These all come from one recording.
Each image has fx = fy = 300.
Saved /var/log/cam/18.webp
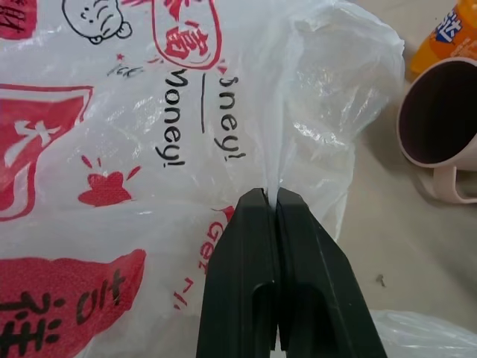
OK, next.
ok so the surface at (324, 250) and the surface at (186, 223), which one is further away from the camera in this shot The surface at (186, 223).
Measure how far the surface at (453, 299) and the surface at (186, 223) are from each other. ~7.1 inches.
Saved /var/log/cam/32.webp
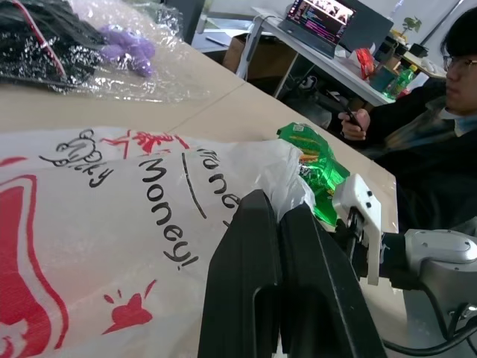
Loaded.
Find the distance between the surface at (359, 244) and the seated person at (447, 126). ~31.7 inches.
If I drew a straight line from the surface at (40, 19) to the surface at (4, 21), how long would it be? ~1.5 inches.
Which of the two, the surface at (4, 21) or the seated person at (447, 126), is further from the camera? The seated person at (447, 126).
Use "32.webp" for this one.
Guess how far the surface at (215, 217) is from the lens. ~4.3 inches.
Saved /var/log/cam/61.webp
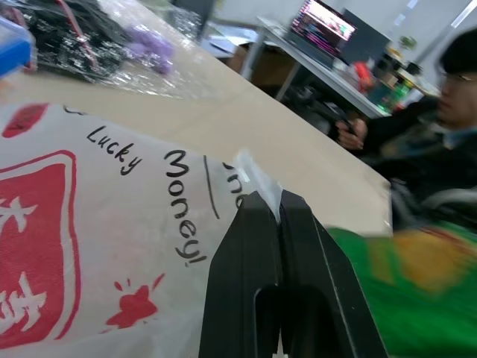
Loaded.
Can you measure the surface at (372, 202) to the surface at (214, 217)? ~21.0 inches.
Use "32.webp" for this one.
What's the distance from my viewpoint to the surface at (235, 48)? ~59.9 inches.
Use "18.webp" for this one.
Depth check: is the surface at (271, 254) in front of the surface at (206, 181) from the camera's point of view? Yes.
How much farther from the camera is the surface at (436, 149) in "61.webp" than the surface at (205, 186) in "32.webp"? 30.0 inches.
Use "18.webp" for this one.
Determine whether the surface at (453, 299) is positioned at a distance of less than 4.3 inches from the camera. No.
